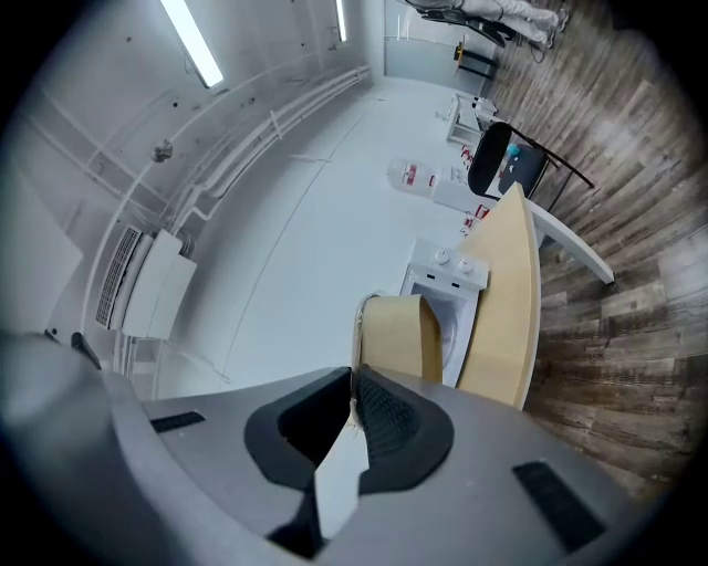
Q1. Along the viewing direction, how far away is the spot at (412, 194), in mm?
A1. 1572 mm

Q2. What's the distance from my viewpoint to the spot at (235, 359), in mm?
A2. 1224 mm

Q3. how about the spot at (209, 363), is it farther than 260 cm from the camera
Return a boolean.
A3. false

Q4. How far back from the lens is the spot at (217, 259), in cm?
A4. 154.2 cm

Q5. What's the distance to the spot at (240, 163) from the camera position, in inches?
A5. 52.7 in

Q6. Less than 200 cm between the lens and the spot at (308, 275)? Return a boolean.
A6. true

